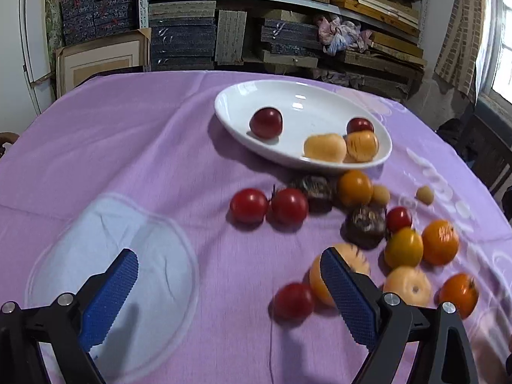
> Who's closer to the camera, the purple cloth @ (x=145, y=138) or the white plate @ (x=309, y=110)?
The purple cloth sits closer.
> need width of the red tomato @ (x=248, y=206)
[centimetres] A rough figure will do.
About 3 centimetres across.
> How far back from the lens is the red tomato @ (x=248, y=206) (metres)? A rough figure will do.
Roughly 0.19 metres from the viewpoint.
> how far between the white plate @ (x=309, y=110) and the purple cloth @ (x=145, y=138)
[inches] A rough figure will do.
approx 11 inches
